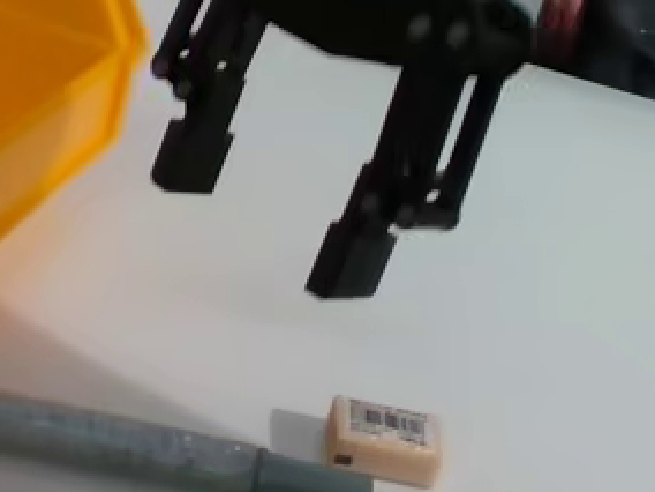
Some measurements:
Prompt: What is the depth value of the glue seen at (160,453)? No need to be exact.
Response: 0.38 m

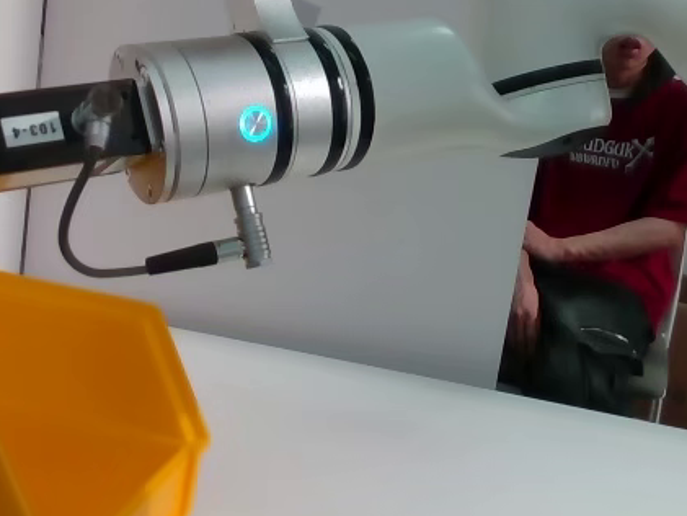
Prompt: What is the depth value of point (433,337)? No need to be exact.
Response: 0.80 m

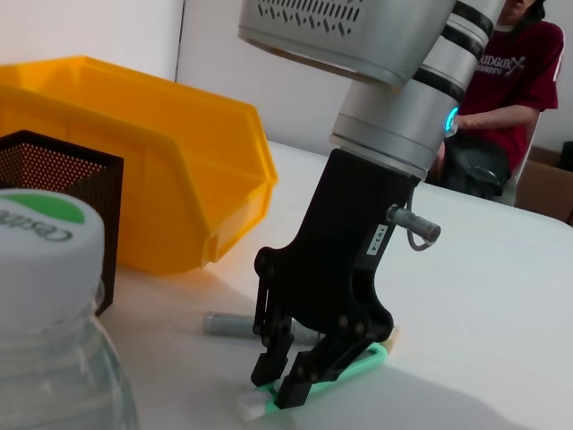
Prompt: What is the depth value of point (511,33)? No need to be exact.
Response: 1.93 m

